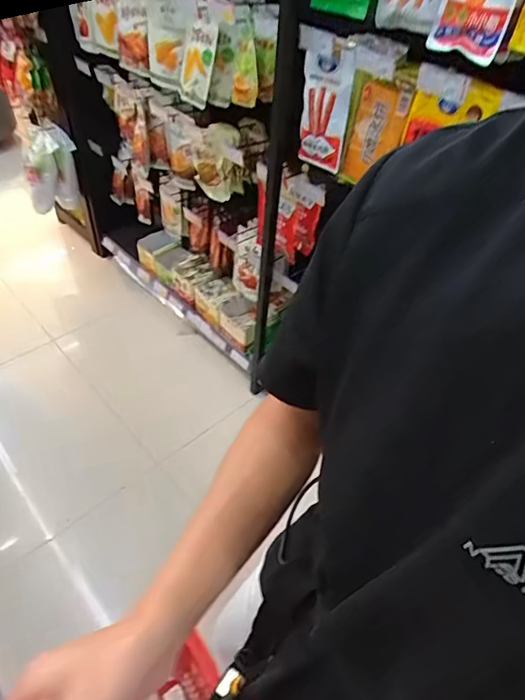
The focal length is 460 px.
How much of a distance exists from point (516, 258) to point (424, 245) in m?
0.045

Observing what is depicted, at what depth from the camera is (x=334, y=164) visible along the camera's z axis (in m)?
1.112

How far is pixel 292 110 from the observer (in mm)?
1099

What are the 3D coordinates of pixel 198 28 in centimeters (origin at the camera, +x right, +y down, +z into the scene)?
(-16.2, -81.9, 117.7)

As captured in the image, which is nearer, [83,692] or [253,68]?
[83,692]

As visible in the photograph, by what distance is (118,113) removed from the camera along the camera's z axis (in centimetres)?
169.2

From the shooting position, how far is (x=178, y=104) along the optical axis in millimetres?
1522

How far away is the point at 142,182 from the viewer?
69.90 inches

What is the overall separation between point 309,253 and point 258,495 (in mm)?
1140

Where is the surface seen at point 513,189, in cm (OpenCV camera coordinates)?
(11.3, -7.3, 20.9)

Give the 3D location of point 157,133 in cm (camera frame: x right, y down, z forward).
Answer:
(-35.6, -73.5, 156.6)

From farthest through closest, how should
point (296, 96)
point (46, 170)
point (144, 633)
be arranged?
1. point (46, 170)
2. point (296, 96)
3. point (144, 633)

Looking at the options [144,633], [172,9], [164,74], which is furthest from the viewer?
[164,74]

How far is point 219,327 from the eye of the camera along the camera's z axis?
1.822 meters

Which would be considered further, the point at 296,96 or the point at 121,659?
the point at 296,96

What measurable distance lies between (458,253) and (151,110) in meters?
1.570

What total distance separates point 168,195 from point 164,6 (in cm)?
65.3

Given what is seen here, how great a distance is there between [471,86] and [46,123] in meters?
1.641

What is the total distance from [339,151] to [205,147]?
19.36 inches

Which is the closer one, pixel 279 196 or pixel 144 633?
pixel 144 633

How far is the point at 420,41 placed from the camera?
2.855 feet

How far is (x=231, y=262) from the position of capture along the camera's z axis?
1.816 m

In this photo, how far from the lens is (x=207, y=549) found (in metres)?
0.380
